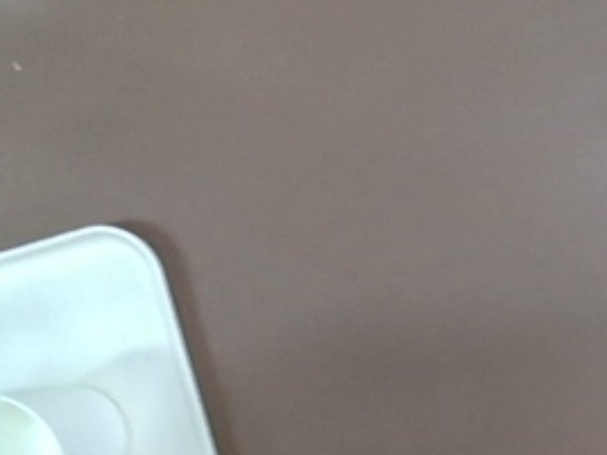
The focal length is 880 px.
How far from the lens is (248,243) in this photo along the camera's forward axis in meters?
0.481

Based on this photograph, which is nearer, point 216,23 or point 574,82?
point 574,82

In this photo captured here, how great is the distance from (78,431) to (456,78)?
0.851ft

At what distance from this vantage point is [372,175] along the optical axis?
0.462 m

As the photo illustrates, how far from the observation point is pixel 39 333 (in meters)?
0.512

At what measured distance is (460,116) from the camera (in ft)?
1.475

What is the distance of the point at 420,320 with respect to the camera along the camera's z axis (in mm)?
454

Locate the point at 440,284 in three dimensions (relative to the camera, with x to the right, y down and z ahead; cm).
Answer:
(7.1, 2.9, 45.1)

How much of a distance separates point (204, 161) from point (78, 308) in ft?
0.352

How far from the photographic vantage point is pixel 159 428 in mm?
492

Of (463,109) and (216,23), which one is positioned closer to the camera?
(463,109)

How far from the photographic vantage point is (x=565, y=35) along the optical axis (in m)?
0.435

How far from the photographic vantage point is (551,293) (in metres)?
0.435

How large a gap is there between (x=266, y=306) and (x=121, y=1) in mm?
178

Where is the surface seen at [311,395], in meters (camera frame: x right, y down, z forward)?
(0.005, 0.090, 0.470)

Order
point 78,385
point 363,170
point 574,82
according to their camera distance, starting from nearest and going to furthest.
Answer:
1. point 574,82
2. point 363,170
3. point 78,385

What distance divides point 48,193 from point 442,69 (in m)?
0.225

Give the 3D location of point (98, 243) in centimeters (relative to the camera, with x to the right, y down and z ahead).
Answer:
(-10.7, 1.0, 49.9)

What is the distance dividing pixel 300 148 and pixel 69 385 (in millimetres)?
182

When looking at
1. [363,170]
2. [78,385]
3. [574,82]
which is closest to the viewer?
[574,82]

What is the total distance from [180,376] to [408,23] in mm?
222

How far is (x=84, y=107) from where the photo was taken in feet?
1.665

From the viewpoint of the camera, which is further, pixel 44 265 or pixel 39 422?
pixel 44 265
